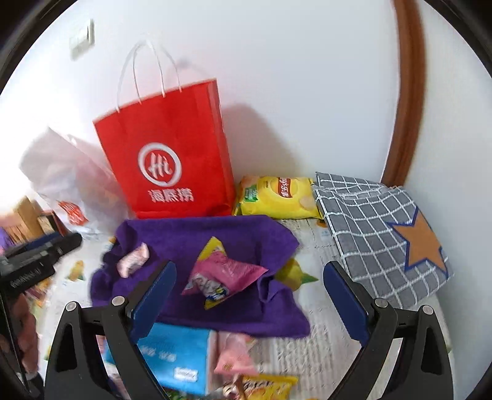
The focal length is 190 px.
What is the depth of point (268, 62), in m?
0.294
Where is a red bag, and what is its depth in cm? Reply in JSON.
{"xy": [164, 145], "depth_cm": 26.7}
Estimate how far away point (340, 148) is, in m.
0.419
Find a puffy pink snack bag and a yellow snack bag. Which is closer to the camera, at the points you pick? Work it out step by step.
Puffy pink snack bag: pixel (219, 277), depth ≈ 23.8 cm
Yellow snack bag: pixel (272, 196), depth ≈ 38.2 cm
Depths: 23.8 < 38.2
Answer: puffy pink snack bag
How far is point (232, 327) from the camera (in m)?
0.206
